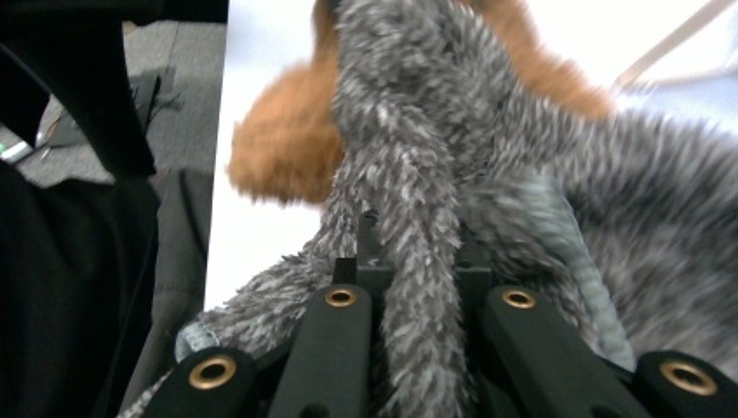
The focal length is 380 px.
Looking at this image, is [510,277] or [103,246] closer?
[510,277]

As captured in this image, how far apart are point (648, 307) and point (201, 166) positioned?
119.2 centimetres

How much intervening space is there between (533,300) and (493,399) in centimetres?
2.0

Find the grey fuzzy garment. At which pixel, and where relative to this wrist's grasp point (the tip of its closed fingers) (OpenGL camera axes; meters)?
(540, 164), offset (0.046, 0.023, -0.009)

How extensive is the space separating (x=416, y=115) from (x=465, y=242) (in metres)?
0.04

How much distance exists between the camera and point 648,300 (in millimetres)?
114

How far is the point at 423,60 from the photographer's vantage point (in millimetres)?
103

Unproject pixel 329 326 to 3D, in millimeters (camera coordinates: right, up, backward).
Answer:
(-6, -20, -65)

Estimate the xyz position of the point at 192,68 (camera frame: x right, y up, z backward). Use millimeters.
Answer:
(-637, 513, -1365)

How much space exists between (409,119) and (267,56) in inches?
10.48

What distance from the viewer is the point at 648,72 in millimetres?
289

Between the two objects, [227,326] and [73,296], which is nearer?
[227,326]

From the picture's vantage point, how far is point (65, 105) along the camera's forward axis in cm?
40.7

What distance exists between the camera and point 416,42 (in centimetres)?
10.4

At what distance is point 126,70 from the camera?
0.41 meters

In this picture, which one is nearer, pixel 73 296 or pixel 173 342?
pixel 73 296

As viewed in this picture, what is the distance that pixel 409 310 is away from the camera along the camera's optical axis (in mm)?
71

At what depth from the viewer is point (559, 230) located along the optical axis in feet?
0.31
